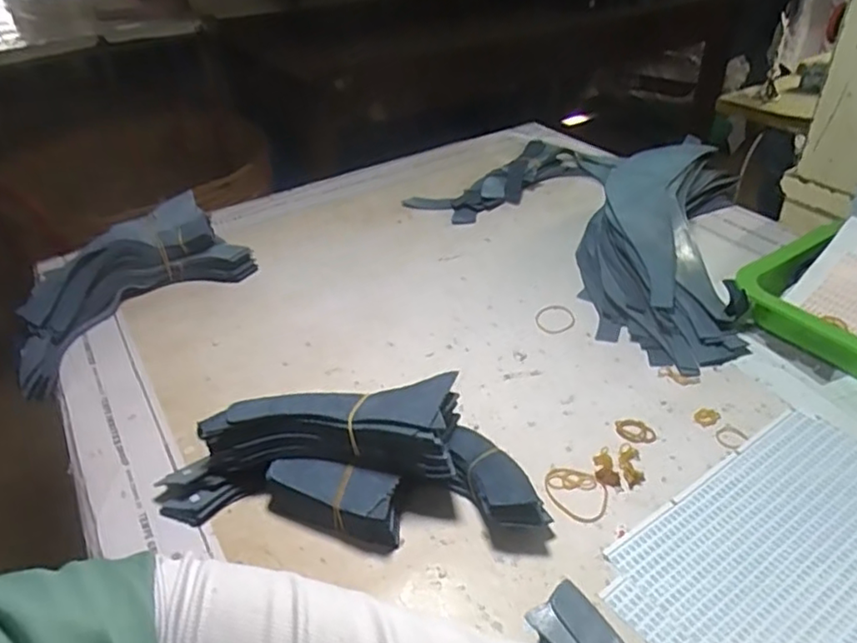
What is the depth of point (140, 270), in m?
0.580
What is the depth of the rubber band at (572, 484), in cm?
43.0
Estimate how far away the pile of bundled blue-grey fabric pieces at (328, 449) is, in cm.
42.2
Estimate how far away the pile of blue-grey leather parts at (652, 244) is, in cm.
64.8
